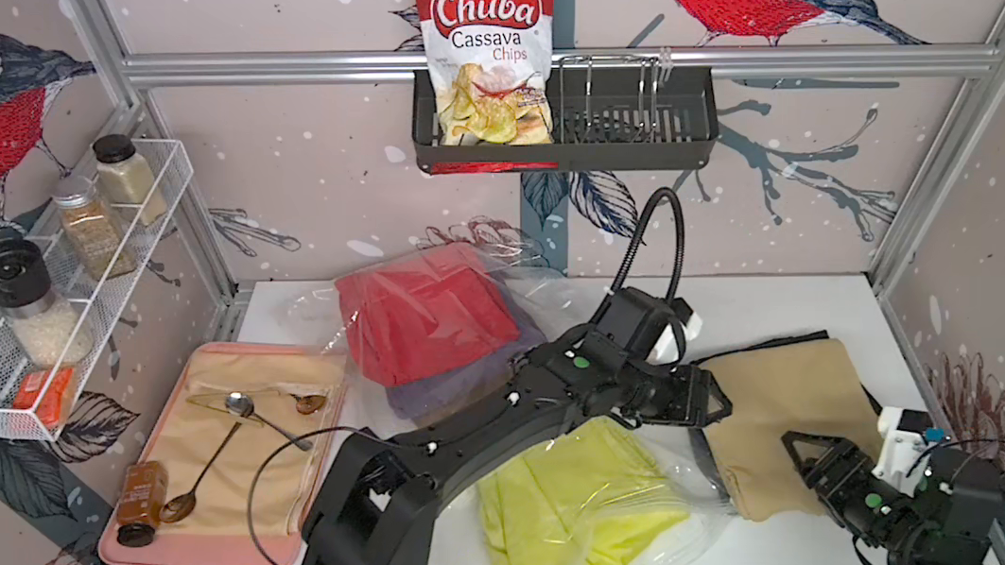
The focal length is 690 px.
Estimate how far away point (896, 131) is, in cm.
108.6
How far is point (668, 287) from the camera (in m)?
0.791
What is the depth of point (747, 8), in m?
0.929
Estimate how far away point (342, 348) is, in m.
1.063
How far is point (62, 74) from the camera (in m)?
0.862
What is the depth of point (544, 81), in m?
0.871
